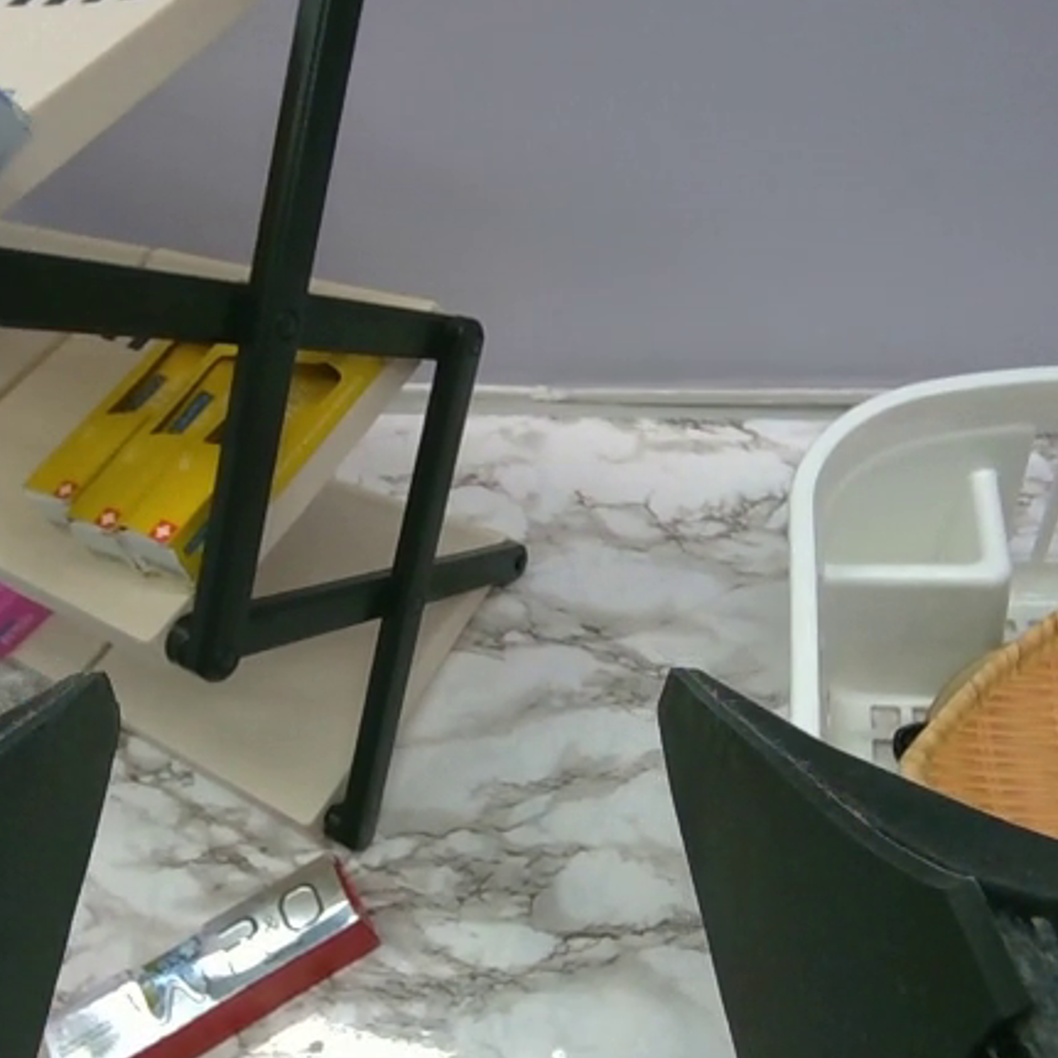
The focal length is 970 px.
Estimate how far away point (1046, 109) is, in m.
0.538
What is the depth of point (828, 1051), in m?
0.090
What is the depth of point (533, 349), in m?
0.789
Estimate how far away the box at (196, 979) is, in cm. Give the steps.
Real span ≈ 5.6 cm
Edges: (177, 948), (230, 1034)
Apparent span = √((230 - 177)² + (1034 - 948)²) = 101 px
Depth = focal length × real span / apparent span = 970 × 5.6 / 101 = 53.8 cm
